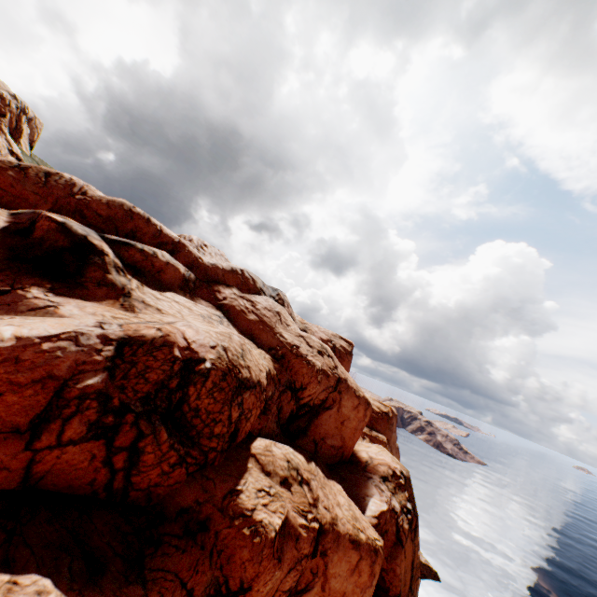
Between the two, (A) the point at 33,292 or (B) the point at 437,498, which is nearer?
(A) the point at 33,292

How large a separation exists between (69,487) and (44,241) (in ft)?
54.2

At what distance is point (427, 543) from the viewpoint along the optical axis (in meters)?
52.6

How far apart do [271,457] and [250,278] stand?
2008 centimetres

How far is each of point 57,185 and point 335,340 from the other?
3654 cm

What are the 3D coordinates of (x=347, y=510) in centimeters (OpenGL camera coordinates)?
(380, -1648, -2319)

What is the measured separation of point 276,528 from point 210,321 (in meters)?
14.9

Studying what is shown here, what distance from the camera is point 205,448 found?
17.7 metres

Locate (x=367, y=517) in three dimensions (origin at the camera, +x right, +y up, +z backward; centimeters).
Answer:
(616, -1965, -2681)

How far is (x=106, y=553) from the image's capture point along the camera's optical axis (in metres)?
12.4

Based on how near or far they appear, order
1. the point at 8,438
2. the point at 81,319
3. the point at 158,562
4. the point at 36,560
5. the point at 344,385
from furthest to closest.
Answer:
the point at 344,385
the point at 81,319
the point at 158,562
the point at 8,438
the point at 36,560

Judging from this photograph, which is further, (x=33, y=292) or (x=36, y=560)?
(x=33, y=292)

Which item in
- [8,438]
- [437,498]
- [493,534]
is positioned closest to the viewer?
[8,438]

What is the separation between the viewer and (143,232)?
92.7ft

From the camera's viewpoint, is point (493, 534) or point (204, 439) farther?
point (493, 534)

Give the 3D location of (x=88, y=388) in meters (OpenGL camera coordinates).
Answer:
(-9.96, -4.26, -14.14)

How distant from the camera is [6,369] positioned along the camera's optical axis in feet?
42.0

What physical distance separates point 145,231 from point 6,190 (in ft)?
35.5

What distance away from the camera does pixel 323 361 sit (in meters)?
32.9

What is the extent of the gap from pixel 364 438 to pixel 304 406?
2399 centimetres

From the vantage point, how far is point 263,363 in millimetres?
25891

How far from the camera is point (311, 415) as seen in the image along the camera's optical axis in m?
32.4

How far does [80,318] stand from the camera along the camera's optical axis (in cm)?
1716
